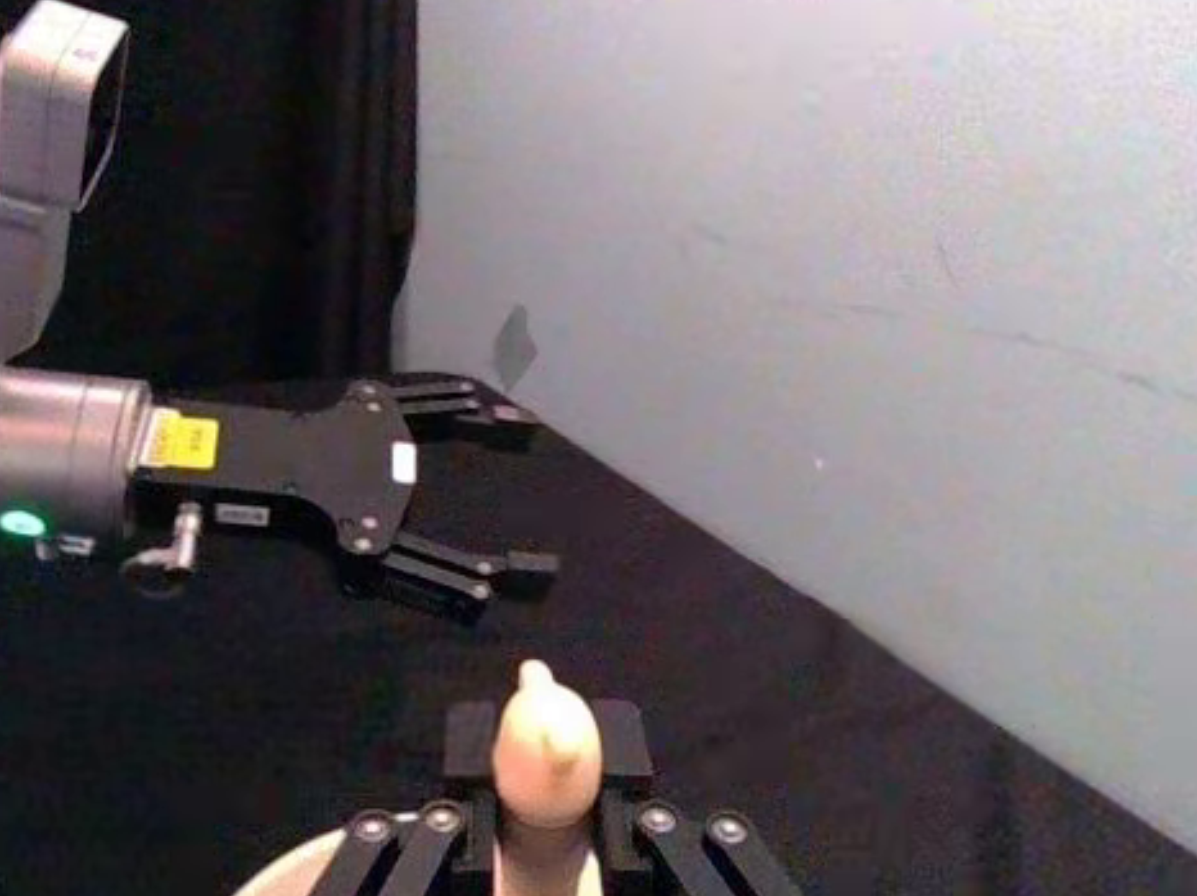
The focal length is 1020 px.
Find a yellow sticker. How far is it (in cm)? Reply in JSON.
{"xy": [178, 440], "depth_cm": 35.4}
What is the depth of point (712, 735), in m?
0.445
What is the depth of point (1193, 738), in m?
0.407
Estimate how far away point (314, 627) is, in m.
0.500
